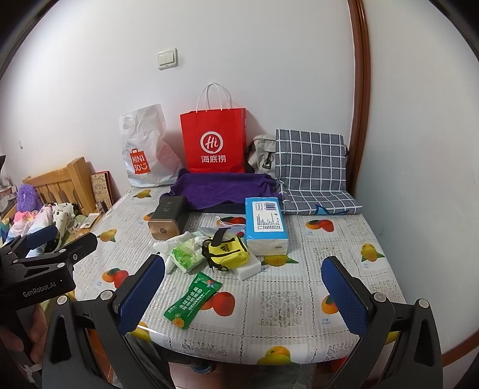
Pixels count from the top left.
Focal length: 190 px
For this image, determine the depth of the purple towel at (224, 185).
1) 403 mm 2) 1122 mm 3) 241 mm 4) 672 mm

4)

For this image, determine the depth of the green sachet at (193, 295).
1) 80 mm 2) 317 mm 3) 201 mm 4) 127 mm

2)

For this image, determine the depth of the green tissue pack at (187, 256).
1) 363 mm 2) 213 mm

1)

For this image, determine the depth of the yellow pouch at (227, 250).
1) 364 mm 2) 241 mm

1)

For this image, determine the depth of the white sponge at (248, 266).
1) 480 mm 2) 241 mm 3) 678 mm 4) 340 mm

4)

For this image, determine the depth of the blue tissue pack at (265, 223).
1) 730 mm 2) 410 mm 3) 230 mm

2)

